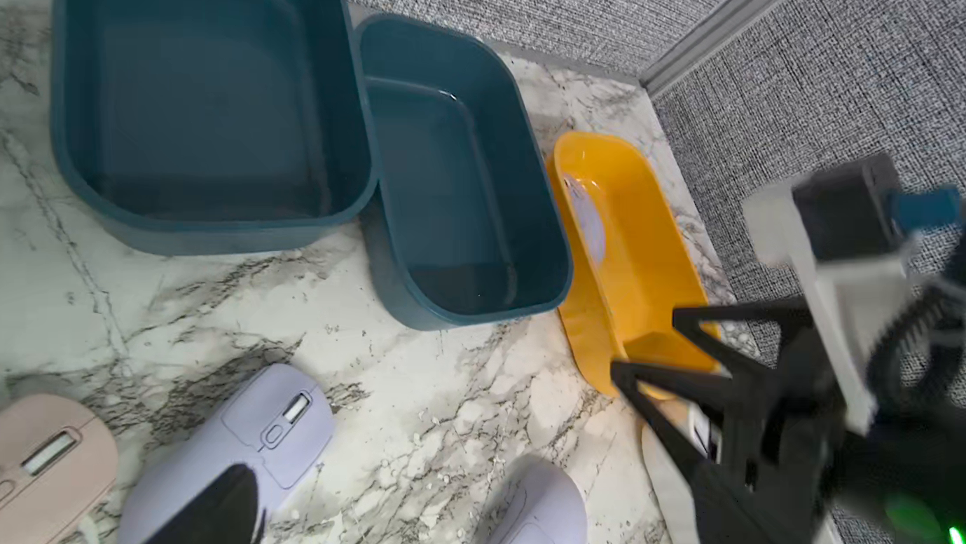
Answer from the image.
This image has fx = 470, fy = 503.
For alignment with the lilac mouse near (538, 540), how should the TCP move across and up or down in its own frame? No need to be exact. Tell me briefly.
Shift 5 centimeters right and 22 centimeters down.
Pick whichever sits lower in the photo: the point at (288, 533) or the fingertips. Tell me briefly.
In the photo, the point at (288, 533) appears lower than the fingertips.
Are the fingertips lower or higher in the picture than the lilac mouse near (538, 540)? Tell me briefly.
The fingertips are higher in the picture.
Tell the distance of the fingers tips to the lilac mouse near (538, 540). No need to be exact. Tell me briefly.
It measures 26 centimeters.
